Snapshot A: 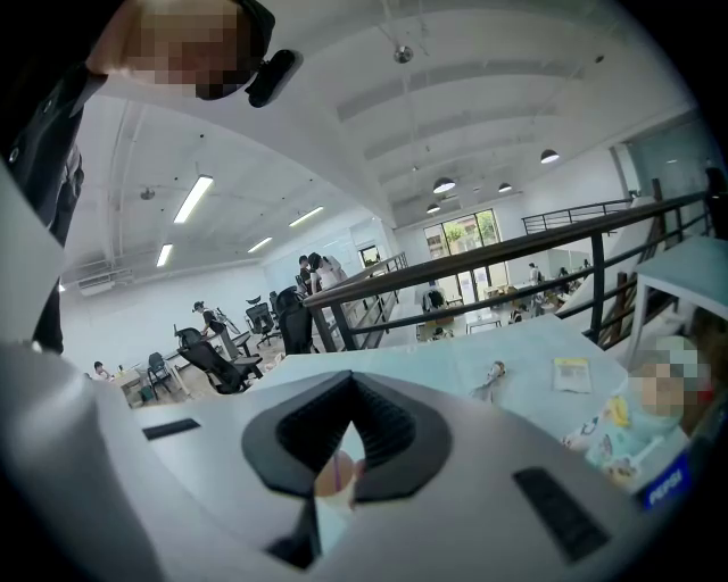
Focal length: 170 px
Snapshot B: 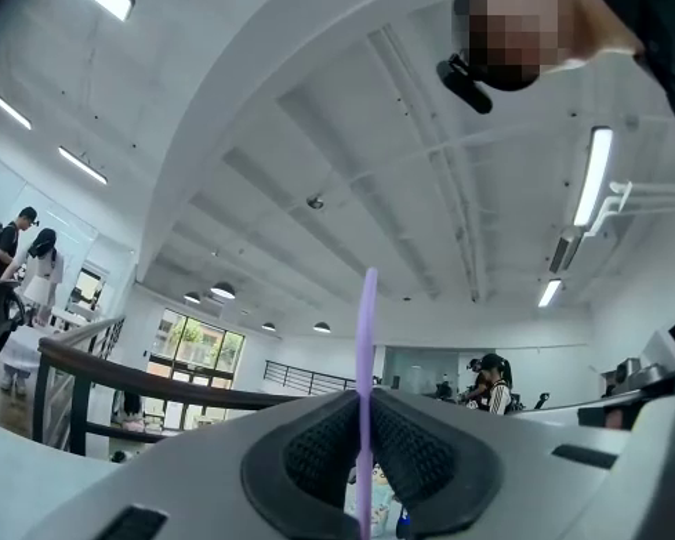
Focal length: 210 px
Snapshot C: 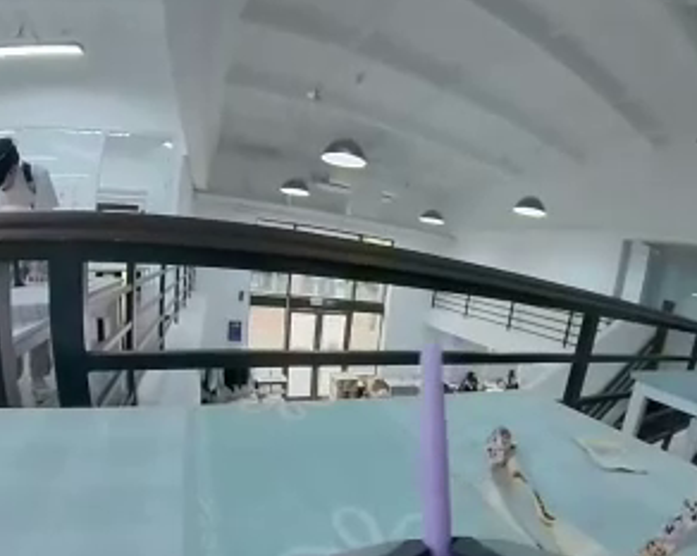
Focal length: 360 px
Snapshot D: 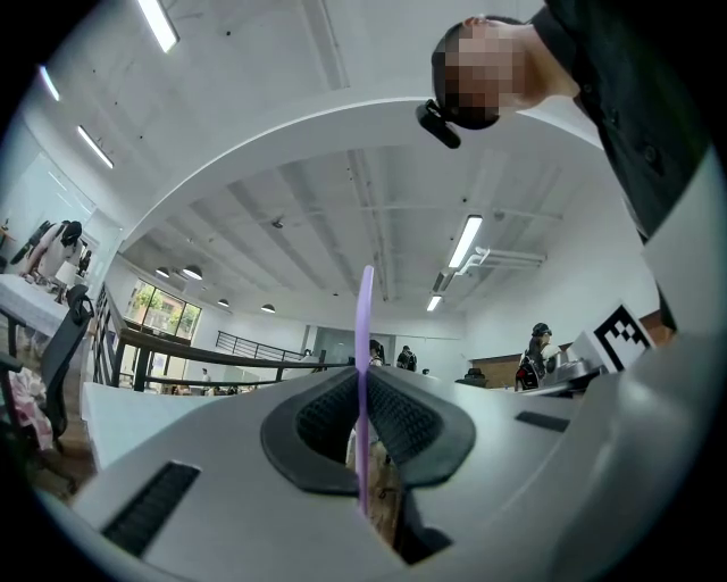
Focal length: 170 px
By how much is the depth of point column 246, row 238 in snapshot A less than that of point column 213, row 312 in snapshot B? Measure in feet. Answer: 3.9 ft
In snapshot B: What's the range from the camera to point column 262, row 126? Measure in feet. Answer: ~7.9 ft
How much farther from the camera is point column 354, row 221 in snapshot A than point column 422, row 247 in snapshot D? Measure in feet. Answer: 5.6 ft
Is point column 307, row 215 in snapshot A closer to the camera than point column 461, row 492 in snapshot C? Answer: No
